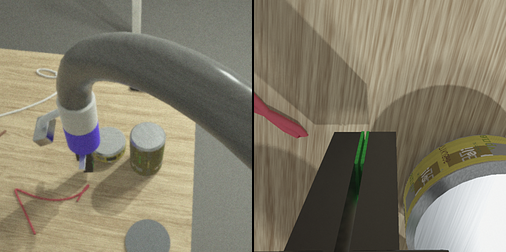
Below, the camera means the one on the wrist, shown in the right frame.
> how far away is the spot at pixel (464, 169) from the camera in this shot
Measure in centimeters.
11.8 centimeters
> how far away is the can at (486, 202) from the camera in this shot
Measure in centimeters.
12.1 centimeters
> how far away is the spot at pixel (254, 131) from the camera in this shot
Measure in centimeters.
15.0 centimeters
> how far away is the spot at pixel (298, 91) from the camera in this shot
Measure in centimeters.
13.9 centimeters
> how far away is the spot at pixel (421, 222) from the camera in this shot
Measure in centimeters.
12.7 centimeters
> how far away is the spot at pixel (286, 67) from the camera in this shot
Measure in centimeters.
13.4 centimeters
